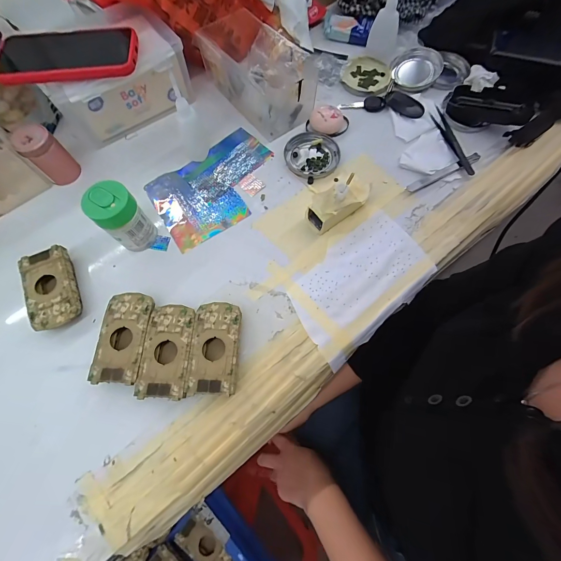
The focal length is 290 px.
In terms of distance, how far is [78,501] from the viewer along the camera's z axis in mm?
281

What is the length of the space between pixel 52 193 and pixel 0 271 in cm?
12.4

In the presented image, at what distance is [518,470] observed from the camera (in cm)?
14.8

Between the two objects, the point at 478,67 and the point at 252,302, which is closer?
the point at 252,302

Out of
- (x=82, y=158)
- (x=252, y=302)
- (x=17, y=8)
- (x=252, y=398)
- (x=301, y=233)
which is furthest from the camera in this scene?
(x=17, y=8)

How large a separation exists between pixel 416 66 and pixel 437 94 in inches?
2.55

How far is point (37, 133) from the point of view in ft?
1.178

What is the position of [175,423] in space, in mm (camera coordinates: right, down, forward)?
(-110, 150, 301)

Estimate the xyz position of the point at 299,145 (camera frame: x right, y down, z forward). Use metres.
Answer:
(0.028, -0.201, 0.426)

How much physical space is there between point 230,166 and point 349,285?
0.240 metres

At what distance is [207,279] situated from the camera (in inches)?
14.12

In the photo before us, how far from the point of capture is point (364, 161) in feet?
1.356

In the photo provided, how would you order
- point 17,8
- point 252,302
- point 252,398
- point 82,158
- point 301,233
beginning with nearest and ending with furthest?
1. point 252,398
2. point 252,302
3. point 301,233
4. point 82,158
5. point 17,8

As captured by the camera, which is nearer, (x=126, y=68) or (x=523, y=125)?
(x=126, y=68)

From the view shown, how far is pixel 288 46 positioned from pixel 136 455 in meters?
0.540

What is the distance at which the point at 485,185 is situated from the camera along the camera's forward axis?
392 mm

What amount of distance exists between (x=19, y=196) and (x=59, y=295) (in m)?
0.184

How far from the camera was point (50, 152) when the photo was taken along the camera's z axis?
0.375 metres

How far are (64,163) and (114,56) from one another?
0.768 ft

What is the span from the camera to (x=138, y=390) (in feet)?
0.951

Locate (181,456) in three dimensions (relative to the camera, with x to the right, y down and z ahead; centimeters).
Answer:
(-9.9, 17.6, 28.6)

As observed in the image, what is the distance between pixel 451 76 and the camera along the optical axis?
48.8cm

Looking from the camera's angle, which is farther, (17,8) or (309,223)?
(17,8)
